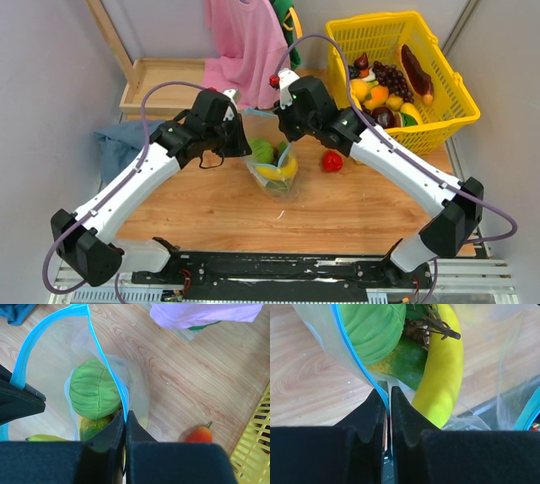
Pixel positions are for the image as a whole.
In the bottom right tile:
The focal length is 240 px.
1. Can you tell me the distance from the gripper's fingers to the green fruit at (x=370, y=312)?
roughly 6.1 cm
